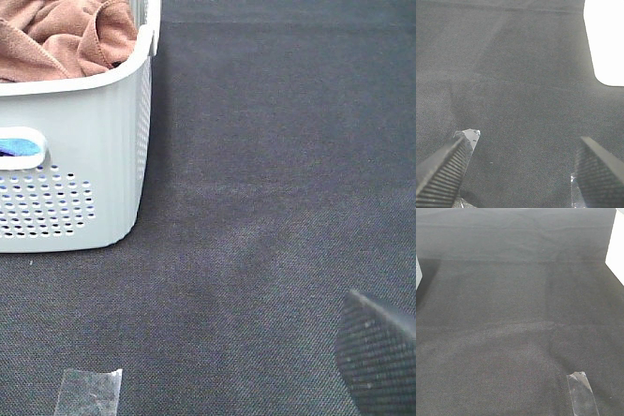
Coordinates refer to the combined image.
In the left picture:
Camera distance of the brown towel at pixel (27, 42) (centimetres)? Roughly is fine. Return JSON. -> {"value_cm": 42}
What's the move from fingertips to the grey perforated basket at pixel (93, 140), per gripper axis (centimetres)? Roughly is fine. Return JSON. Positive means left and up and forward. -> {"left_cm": 4, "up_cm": 0, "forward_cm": 21}
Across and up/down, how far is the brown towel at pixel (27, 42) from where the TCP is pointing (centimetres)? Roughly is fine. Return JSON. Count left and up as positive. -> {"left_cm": 11, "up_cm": 6}
